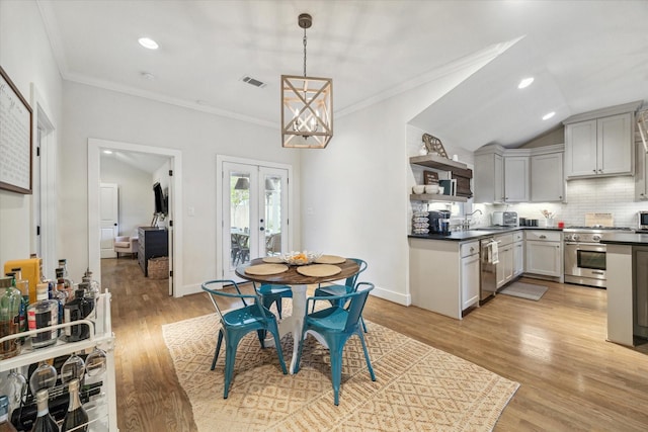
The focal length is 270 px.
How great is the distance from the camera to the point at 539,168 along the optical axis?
5102 millimetres

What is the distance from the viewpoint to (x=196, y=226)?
13.4 feet

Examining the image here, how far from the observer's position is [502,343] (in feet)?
8.25

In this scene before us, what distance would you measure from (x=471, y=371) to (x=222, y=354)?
204 cm

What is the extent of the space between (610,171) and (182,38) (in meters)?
6.22

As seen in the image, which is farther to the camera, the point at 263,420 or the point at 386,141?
the point at 386,141

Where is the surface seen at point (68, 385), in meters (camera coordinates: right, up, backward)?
(-0.98, -0.66, -1.03)

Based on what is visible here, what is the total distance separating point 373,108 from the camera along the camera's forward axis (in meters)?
3.92

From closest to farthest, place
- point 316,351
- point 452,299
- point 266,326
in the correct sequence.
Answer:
1. point 266,326
2. point 316,351
3. point 452,299

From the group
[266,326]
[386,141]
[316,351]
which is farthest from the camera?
[386,141]

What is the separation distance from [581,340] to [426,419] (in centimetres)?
209

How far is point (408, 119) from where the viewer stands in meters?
3.48

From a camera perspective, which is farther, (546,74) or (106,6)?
(546,74)

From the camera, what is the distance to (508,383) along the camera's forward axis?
75.4 inches

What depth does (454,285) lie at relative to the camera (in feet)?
10.2

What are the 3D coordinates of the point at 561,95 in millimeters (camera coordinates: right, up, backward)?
(3466, 1759, -3912)

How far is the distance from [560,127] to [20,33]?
722cm

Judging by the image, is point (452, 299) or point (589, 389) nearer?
point (589, 389)

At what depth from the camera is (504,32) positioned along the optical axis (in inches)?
99.4

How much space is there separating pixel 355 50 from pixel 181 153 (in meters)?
2.79

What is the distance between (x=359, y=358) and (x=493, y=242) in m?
2.56

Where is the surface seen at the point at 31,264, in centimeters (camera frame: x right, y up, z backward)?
(-132, -22, -121)

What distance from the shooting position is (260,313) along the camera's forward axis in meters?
2.10
